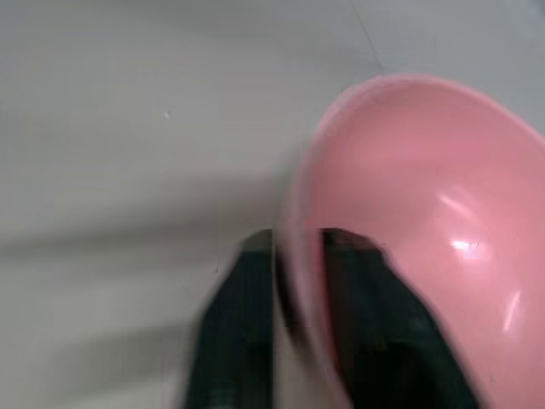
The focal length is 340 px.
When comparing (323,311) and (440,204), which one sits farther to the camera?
(440,204)

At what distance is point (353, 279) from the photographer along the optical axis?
6.9 cm

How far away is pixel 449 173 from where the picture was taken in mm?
137

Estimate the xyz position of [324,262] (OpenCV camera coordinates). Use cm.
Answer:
(1.3, 1.3, 7.7)

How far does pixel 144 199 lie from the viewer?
5.13 inches

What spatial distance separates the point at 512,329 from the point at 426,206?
6.2 centimetres

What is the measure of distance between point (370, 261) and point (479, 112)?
0.093m

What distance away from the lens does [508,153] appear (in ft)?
0.442

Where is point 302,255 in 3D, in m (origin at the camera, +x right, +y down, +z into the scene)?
(0.009, 0.013, 0.082)

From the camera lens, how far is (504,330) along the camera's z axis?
0.453 feet

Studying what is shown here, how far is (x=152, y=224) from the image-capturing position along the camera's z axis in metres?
0.128

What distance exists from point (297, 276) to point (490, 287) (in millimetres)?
111

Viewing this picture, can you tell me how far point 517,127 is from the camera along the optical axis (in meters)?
0.135

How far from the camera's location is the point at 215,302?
66 millimetres

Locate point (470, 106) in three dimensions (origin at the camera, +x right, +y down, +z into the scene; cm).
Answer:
(7.6, -3.7, 12.5)

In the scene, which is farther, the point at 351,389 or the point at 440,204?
the point at 440,204

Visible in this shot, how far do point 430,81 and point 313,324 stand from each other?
9.7cm

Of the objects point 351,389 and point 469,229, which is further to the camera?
point 469,229

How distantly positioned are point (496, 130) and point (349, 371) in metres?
0.117

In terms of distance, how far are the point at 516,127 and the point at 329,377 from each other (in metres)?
0.129

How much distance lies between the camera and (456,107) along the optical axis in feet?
0.410
